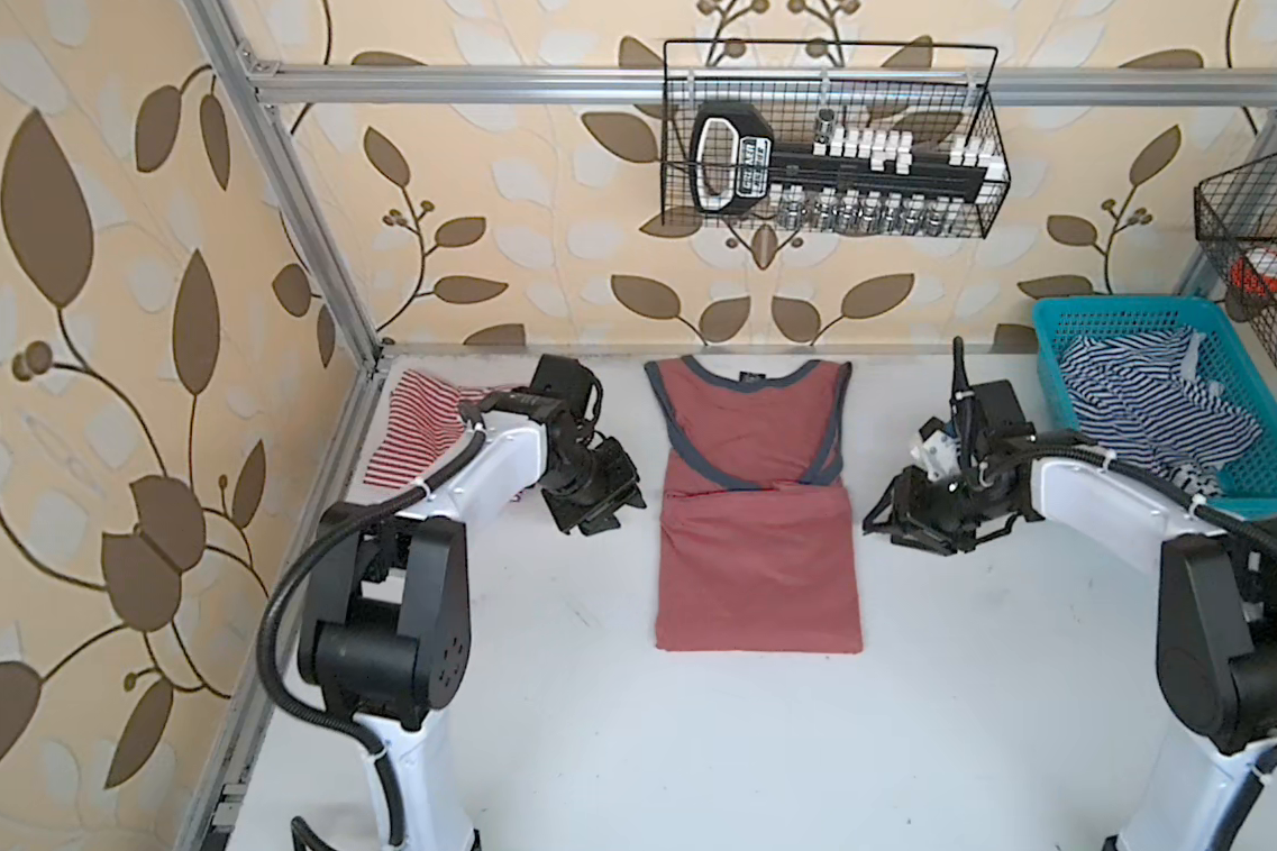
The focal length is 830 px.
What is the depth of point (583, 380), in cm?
83.1
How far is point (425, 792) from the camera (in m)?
0.585
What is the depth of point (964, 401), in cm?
80.7
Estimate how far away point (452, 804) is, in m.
0.644
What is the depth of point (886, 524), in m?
0.885
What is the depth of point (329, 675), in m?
0.533
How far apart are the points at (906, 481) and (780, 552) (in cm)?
19.8
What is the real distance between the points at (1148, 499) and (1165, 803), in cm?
22.5
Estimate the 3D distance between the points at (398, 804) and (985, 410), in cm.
60.4
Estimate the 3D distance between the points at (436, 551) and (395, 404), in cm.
65.0
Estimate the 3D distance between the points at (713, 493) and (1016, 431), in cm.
39.2
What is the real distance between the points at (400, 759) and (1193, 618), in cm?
52.6
